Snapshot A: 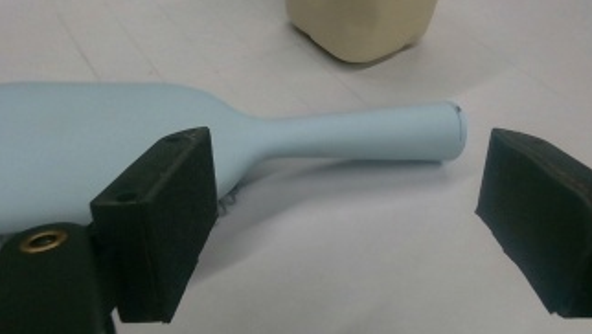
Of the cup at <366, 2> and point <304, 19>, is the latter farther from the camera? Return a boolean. true
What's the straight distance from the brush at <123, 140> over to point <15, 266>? roughly 9.1 cm
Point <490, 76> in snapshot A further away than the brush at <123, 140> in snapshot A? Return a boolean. true
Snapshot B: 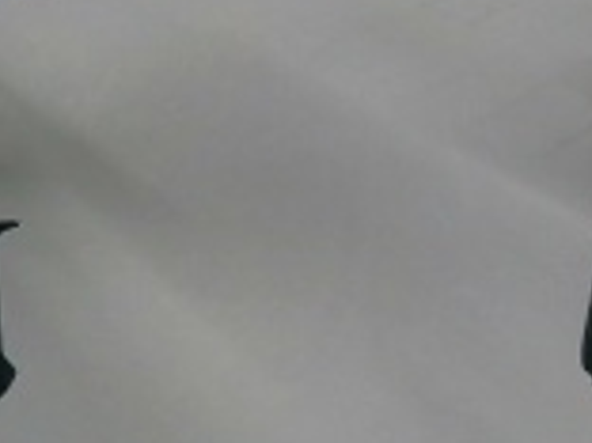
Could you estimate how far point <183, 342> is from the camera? roughly 22.6 cm
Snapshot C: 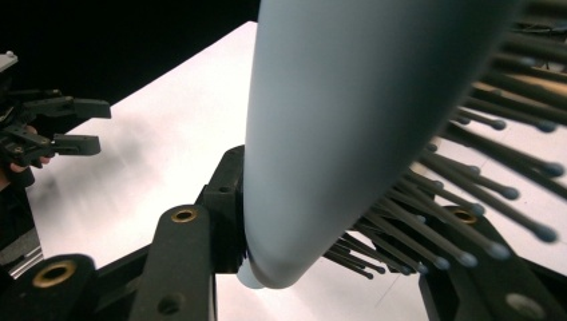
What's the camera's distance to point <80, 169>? roughly 41.8 cm
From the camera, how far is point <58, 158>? roughly 44.4 cm
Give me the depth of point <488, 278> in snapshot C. roughly 5.6 cm
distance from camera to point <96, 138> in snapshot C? roughly 32.0 cm
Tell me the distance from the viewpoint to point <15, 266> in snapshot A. roughly 6.8 cm
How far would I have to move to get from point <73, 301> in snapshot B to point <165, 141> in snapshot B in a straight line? roughly 9.0 cm
